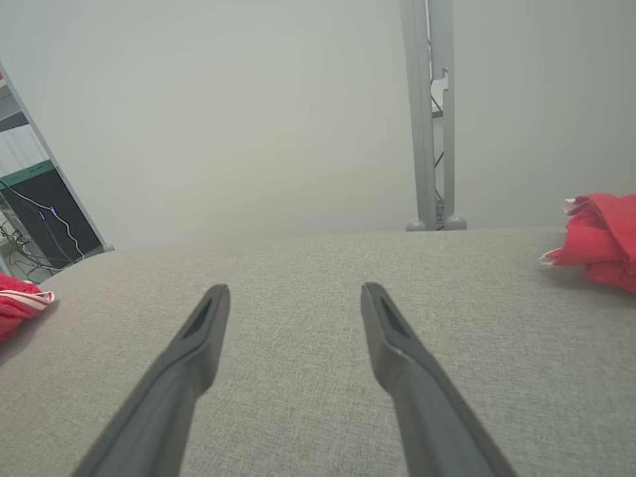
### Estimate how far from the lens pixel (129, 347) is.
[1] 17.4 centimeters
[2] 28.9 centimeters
2

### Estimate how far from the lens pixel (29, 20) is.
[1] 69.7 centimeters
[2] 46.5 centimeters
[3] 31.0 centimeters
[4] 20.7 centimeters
1

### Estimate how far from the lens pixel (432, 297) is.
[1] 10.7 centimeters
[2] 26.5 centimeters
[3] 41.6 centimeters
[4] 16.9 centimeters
2

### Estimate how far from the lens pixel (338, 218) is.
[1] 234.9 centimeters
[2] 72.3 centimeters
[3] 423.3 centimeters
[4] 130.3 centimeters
2

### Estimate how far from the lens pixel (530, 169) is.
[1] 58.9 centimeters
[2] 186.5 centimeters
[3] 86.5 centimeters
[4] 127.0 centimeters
1

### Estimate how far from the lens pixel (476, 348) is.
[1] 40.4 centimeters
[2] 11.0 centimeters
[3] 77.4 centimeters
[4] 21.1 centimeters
4

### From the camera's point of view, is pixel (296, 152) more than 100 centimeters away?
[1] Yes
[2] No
2

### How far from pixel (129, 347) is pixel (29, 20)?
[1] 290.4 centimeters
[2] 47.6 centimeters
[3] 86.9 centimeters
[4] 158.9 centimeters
3

